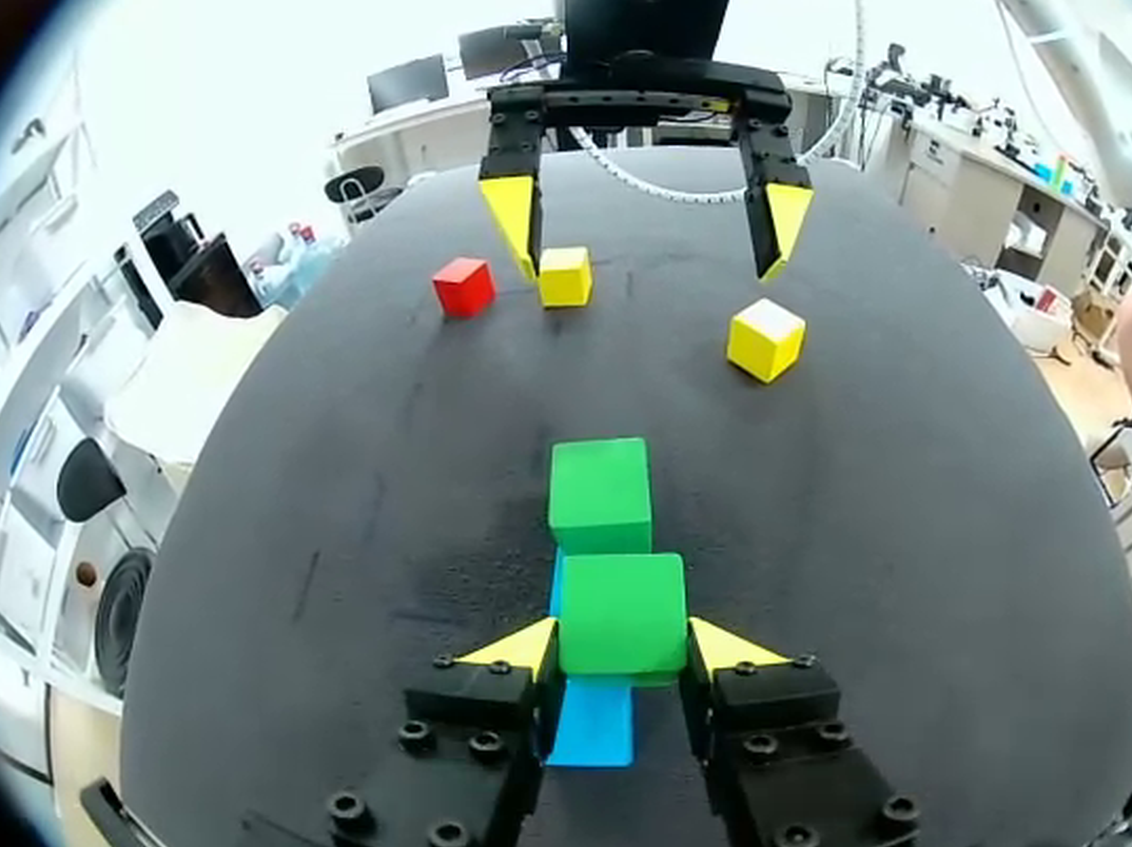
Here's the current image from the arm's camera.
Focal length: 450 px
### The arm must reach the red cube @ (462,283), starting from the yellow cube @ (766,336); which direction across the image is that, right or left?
Left

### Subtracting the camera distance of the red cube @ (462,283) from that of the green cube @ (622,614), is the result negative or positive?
Negative

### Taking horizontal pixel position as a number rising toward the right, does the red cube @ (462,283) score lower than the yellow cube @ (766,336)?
Yes

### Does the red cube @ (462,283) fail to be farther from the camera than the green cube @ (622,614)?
No

